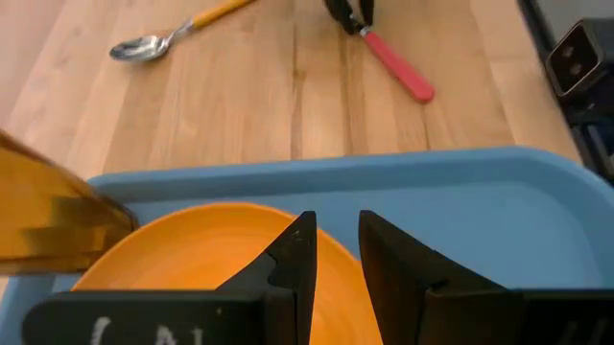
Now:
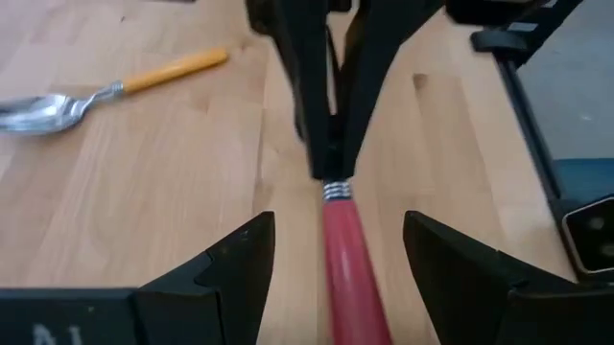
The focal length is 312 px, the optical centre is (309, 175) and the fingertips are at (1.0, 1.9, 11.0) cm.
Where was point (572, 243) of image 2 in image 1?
[554, 78]
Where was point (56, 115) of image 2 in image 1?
[153, 47]
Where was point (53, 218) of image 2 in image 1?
[161, 110]
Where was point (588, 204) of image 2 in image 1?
[562, 39]
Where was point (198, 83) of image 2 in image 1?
[245, 13]
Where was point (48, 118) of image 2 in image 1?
[148, 49]
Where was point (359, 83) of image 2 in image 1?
out of view
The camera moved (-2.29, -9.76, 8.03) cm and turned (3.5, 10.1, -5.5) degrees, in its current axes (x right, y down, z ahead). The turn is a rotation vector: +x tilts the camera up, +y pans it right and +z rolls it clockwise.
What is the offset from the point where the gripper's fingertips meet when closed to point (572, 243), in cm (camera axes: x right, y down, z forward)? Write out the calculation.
Match in image 1: (554, 78)
Lens distortion: small
Without the rotation = (554, 78) rotated by (-3.5, -10.1, 5.5) degrees = (479, 126)
Shift in y = 126 − 243 = -117 px
Pixels from centre = 126 − 175 = -49 px
Depth = (focal length × move down − pixels from centre × move ahead) / shift = (312 × (-9.76) − (-49) × 8.03) / (-117) = (-3045.12 − (-393.47)) / (-117) = -2651.65 / (-117) = 22.7 cm
Right of the camera ≈ 19.4 cm
Down from the camera ≈ 5.0 cm
Offset = (right, down, depth) − fingertips = (19.4, 5.0, 22.7) − (1.0, 1.9, 11.0) = (18.4, 3.1, 11.7) cm
Would the fingertips close on that exact spot? no
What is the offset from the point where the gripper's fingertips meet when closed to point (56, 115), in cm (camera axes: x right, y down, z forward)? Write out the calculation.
Match in image 1: (153, 47)
Lens distortion: small
Without the rotation = (153, 47) rotated by (-3.5, -10.1, 5.5) degrees = (96, 38)
Shift in y = 38 − 115 = -77 px
Pixels from centre = 38 − 175 = -137 px
Depth = (focal length × move down − pixels from centre × move ahead) / shift = (312 × (-9.76) − (-137) × 8.03) / (-77) = (-3045.12 − (-1100.11)) / (-77) = -1945.01 / (-77) = 25.3 cm
Right of the camera ≈ -20.9 cm
Down from the camera ≈ -5.0 cm
Offset = (right, down, depth) − fingertips = (-20.9, -5.0, 25.3) − (1.0, 1.9, 11.0) = (-21.9, -6.9, 14.3) cm
Would the fingertips close on that exact spot? no
